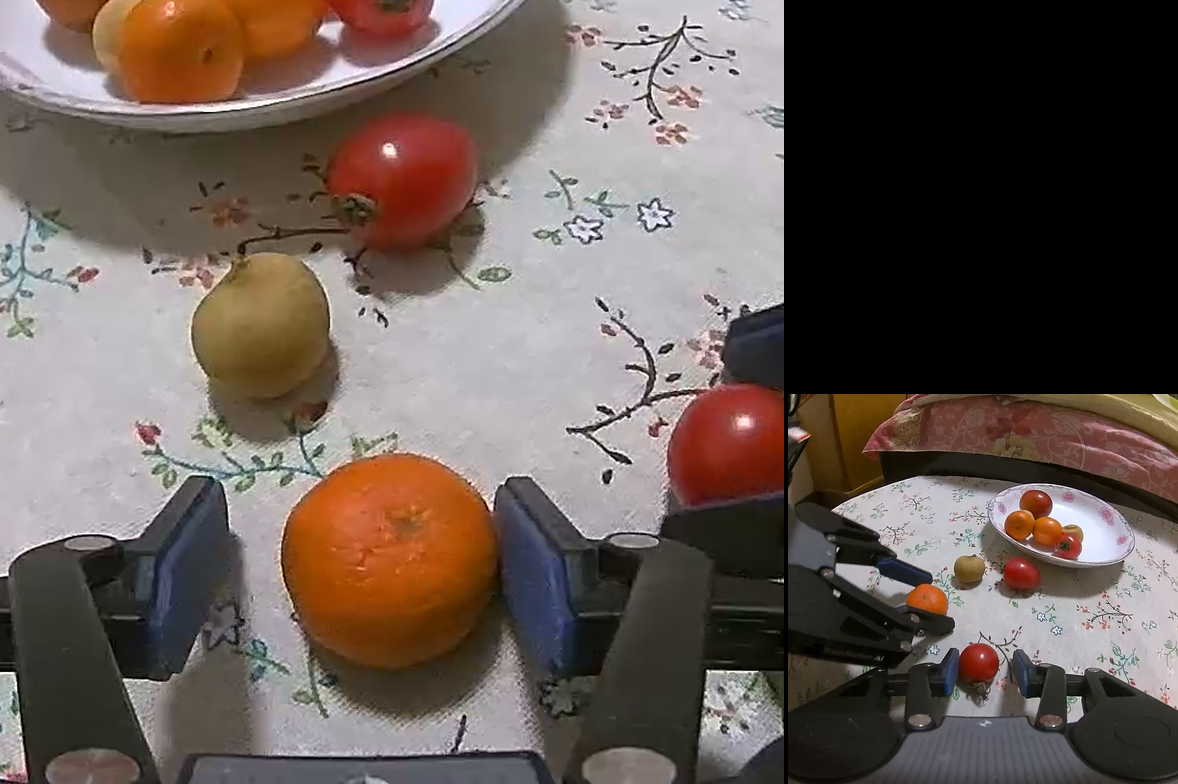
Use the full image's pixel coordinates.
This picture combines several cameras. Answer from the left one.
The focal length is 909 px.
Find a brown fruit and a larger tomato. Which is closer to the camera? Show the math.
Brown fruit: pixel (261, 322), depth ≈ 17.5 cm
Larger tomato: pixel (403, 177), depth ≈ 19.5 cm
Comparison: 17.5 < 19.5
Closer to the camera: brown fruit
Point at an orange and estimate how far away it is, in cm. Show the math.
Position in the image: (389, 560)
Opposite edges: (284, 587), (497, 537)
Apparent size = sqrt((497 - 284)^2 + (587 - 537)^2) = 219 px
Real size ≈ 3.5 cm
Depth = focal length * real size / apparent size = 909 * 3.5 / 219 = 14.5 cm
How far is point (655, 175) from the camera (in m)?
0.223
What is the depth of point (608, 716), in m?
0.067
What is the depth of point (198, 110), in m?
0.193
